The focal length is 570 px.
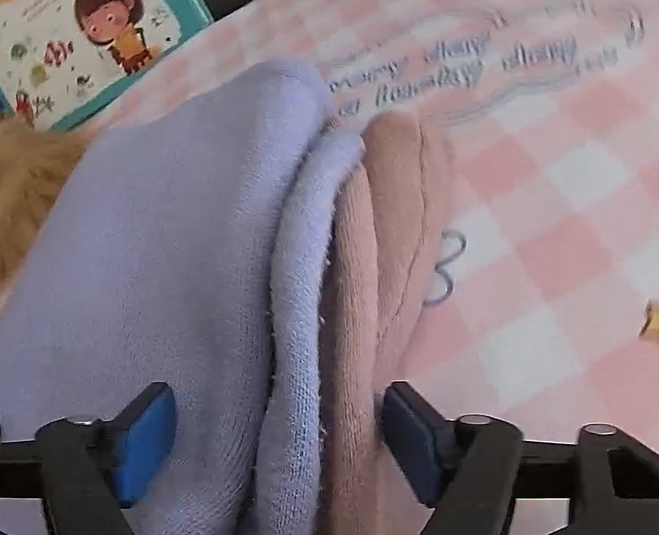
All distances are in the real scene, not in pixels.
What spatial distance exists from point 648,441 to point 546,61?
0.178 meters

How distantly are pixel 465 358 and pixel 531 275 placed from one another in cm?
3.5

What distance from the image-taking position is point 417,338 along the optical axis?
0.608ft

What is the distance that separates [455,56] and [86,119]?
15.92 inches

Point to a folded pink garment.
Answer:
(393, 223)

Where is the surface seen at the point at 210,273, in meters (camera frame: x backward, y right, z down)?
(-0.144, -0.030, 0.002)

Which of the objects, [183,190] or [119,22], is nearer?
[183,190]

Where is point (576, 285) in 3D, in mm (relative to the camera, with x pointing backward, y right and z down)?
(-167, 77, 6)

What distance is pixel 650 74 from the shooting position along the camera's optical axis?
20.0cm

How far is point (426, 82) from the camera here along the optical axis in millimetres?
274

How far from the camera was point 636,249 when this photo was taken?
0.533ft

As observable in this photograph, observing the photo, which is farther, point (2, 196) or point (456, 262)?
point (2, 196)

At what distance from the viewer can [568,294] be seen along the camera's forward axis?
16.7 centimetres

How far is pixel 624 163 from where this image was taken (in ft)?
0.602

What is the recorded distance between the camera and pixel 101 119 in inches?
19.49

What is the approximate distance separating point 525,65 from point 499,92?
0.88 inches

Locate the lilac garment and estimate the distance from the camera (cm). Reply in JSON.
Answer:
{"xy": [180, 246], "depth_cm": 15.8}

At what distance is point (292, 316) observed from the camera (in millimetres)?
121

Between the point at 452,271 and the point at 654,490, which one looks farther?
the point at 452,271
